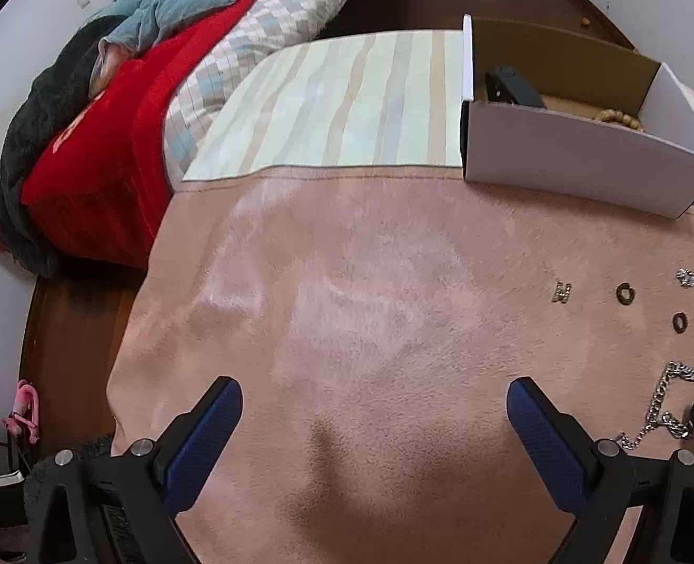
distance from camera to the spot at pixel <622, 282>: 5.8 inches
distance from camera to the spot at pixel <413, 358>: 6.7 inches
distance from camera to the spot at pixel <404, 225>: 7.9 inches
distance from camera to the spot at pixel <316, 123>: 10.1 inches
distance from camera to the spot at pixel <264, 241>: 8.8 inches
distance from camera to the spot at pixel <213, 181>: 10.4 inches
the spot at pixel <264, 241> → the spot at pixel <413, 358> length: 5.1 inches
